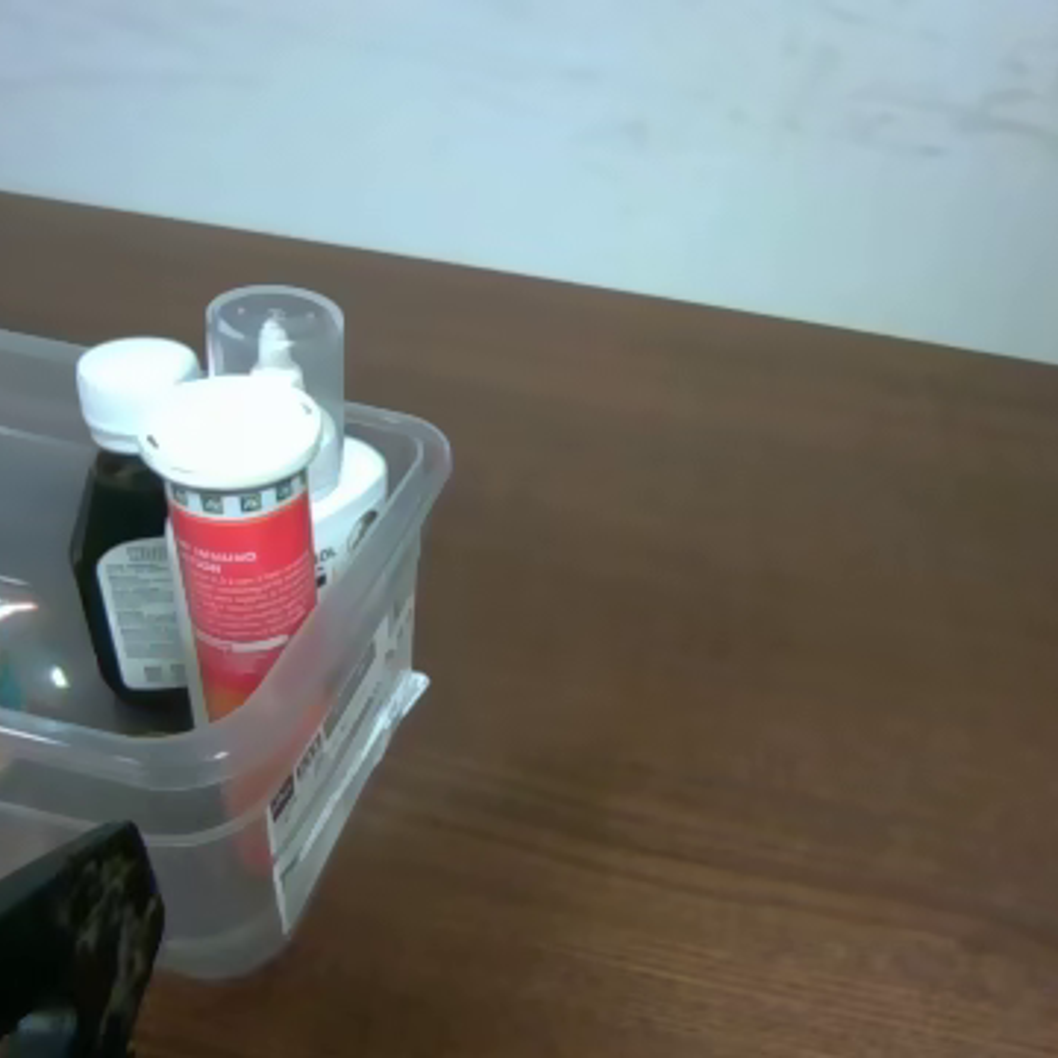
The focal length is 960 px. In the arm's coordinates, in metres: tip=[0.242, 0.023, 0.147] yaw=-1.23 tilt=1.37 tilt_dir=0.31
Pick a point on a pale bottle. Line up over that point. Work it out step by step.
Pale bottle: pixel (274, 330)
Spot straight below the gripper: below the image
Error right in the image ~ -0.075 m
Error up in the image ~ 0.142 m
Image right, in the arm's axes = (cos(yaw), sin(yaw)) = (cos(-1.23), sin(-1.23)) = (0.334, -0.942)
Image up, in the arm's axes = (-sin(yaw), cos(yaw)) = (0.942, 0.334)
Move = error right * image right + error up * image up = -0.075 * (0.334, -0.942) + 0.142 * (0.942, 0.334) = (0.109, 0.118) m
Target = tip + move = (0.242, 0.023) + (0.109, 0.118) = (0.351, 0.141) m
Length of the move = sqrt(0.109**2 + 0.118**2) = 0.161 m
Lined up already (within 0.02 m)? 0.161 >= 0.02, so no
